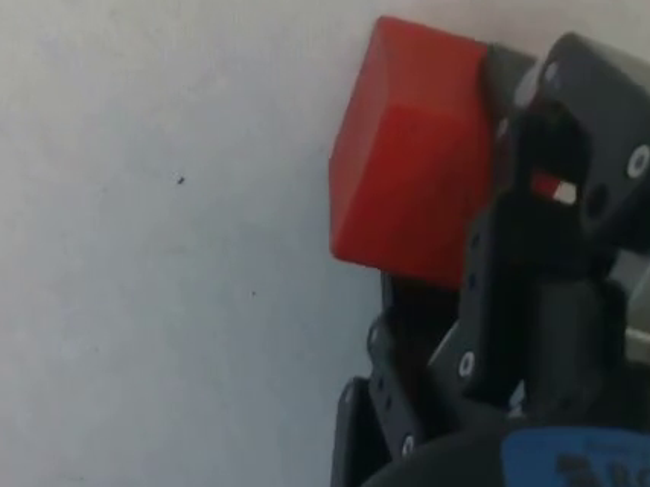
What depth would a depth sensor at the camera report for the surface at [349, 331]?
324 millimetres.
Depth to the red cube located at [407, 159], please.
224 millimetres.
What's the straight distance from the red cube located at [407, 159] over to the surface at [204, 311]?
120 millimetres.
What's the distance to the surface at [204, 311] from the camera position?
318 millimetres.
